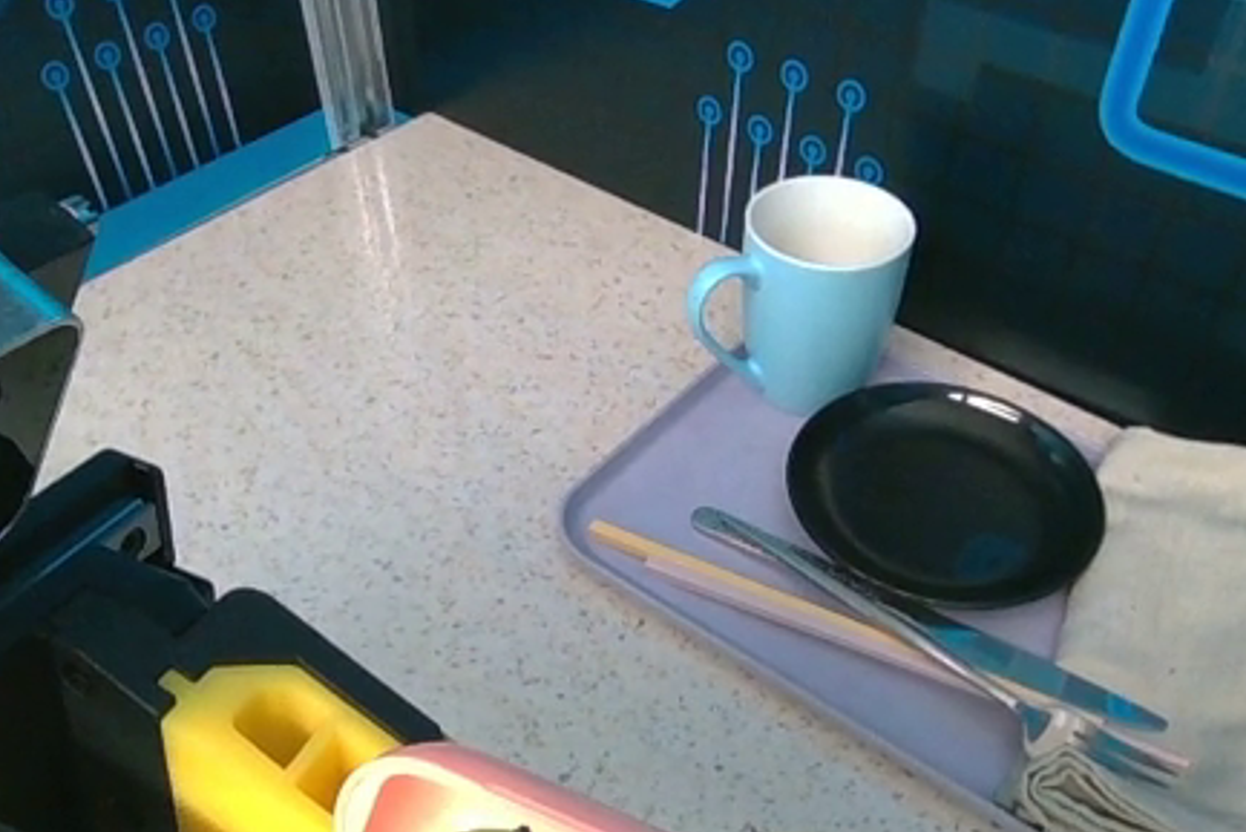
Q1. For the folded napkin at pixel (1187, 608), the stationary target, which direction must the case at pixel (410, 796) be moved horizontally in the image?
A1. Right.

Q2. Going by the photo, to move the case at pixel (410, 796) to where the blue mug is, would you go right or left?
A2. Right.

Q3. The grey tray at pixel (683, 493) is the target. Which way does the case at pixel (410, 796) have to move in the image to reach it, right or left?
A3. Right.

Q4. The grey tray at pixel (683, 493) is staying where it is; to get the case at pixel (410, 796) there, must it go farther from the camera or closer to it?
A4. Farther.

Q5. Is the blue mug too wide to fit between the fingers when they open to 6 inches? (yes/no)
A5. No.

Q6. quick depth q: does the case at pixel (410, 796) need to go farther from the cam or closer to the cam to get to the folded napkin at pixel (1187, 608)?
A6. Farther.

